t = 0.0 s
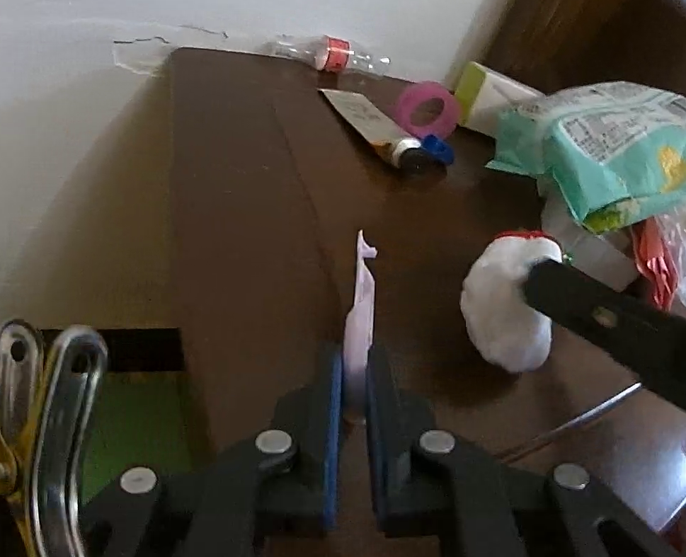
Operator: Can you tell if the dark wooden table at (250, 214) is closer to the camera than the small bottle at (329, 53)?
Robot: yep
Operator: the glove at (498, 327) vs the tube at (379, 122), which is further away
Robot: the tube
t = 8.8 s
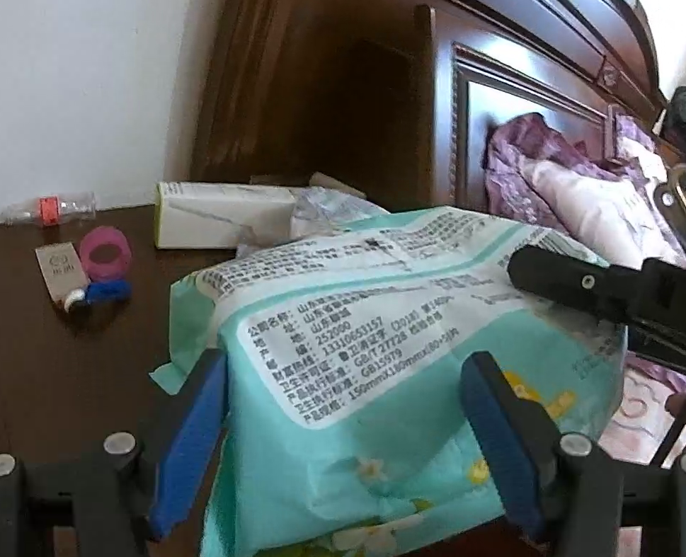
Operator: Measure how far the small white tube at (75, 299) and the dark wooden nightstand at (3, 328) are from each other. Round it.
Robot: approx. 7cm
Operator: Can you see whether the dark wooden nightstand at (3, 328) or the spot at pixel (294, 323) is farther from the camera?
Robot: the dark wooden nightstand at (3, 328)
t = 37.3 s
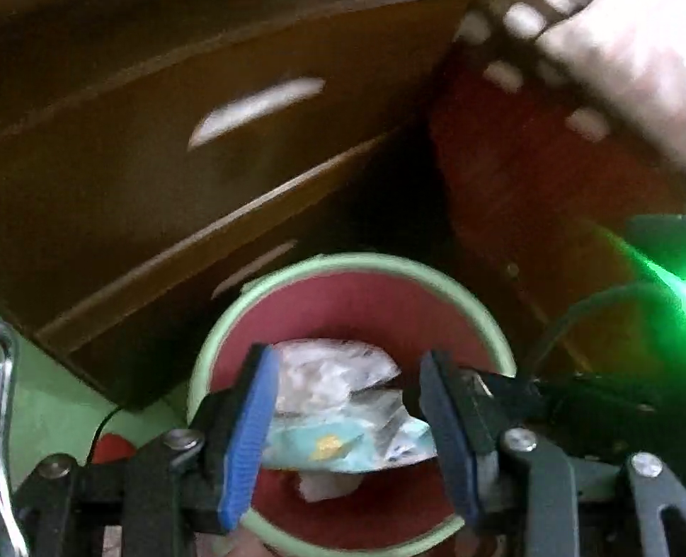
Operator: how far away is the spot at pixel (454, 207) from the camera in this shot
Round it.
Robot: approx. 45cm
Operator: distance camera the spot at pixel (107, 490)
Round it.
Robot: approx. 7cm
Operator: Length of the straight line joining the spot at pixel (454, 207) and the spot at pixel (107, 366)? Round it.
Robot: approx. 38cm
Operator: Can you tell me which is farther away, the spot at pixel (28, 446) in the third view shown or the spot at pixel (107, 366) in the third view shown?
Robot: the spot at pixel (28, 446) in the third view shown
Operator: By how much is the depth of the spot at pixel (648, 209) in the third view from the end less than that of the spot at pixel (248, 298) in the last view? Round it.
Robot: 12cm
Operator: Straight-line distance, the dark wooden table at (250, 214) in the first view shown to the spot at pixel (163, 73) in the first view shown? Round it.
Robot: approx. 20cm
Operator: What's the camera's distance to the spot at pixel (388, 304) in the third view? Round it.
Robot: approx. 40cm
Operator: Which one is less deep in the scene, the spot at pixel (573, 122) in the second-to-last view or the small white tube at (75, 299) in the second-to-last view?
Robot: the small white tube at (75, 299) in the second-to-last view
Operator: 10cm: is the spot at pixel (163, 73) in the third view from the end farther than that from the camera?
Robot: yep
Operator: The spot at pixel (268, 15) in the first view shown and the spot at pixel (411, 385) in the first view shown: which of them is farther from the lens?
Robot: the spot at pixel (268, 15) in the first view shown
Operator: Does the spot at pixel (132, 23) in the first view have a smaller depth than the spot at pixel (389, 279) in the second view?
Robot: nope
